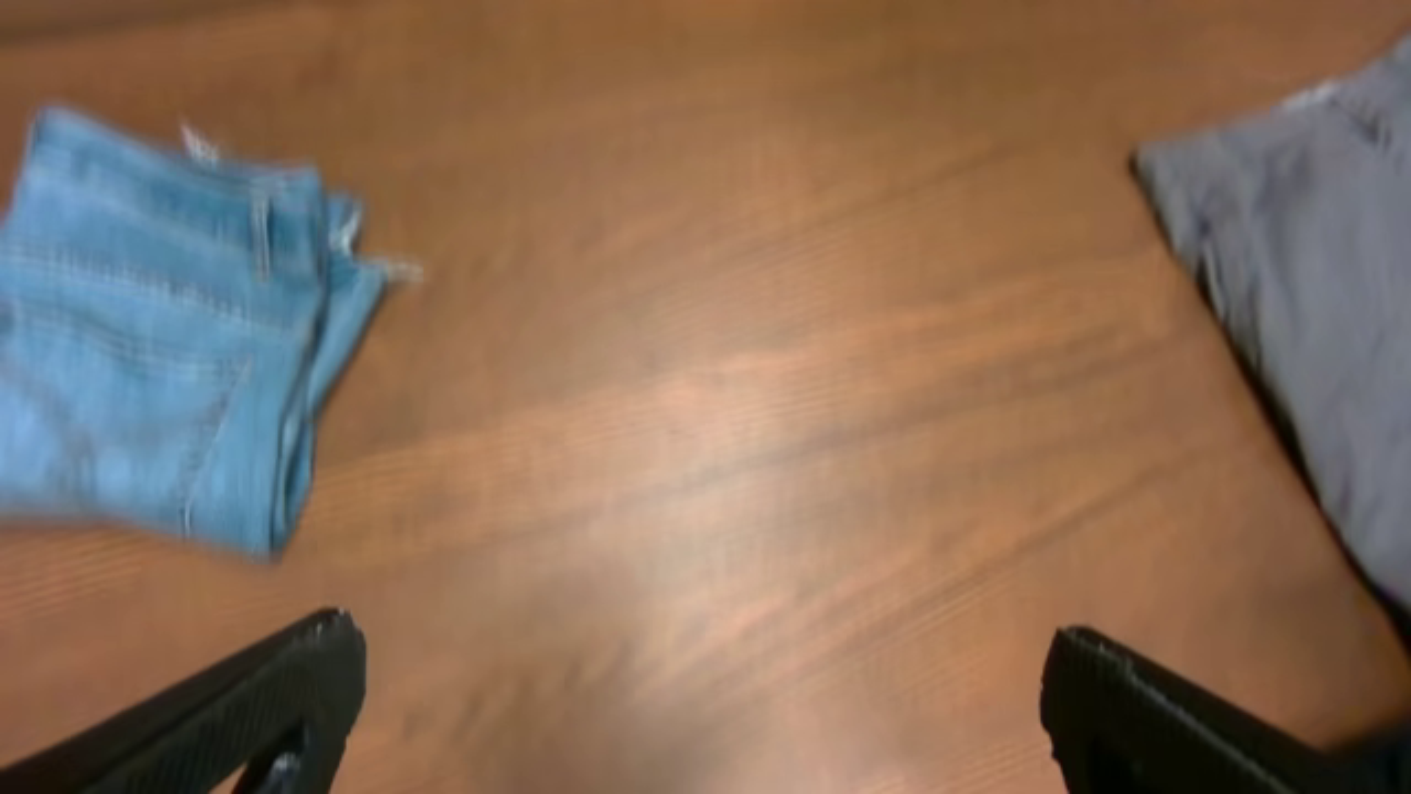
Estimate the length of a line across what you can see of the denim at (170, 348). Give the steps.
Actual size: about 23.0 cm
Endpoints: (130, 521), (215, 159)
Apparent size = sqrt((215 - 130)^2 + (521 - 159)^2) = 372 px
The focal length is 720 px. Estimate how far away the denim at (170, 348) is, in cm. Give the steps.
Depth = focal length * actual size / apparent size = 720 * 23.0 / 372 = 44.5 cm
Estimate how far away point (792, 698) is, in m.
0.45
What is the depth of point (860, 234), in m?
0.55
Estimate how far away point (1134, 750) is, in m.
0.08
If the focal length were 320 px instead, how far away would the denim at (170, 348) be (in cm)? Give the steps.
Depth = focal length * actual size / apparent size = 320 * 23.0 / 372 = 19.8 cm
